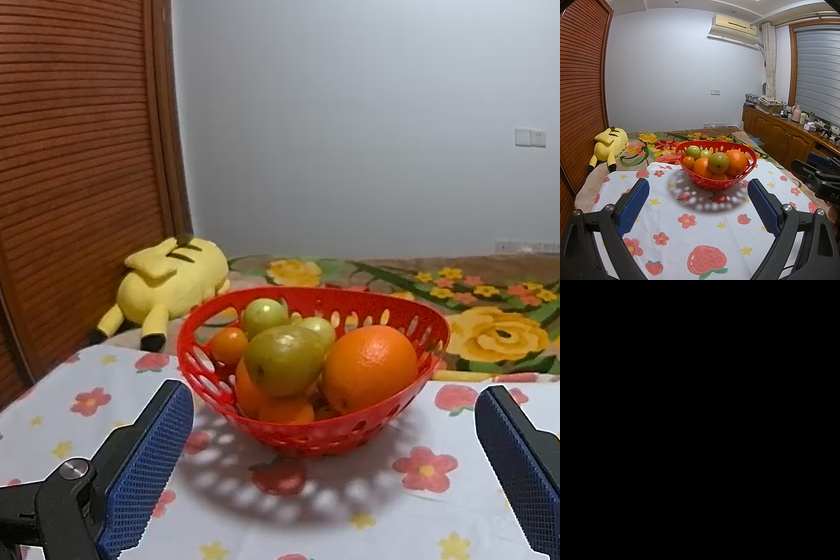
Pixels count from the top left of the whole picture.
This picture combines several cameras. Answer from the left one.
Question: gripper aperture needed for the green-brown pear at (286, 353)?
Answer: 6.4 centimeters

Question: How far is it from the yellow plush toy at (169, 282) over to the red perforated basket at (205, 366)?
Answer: 76.5 centimeters

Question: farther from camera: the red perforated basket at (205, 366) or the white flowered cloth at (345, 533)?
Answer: The red perforated basket

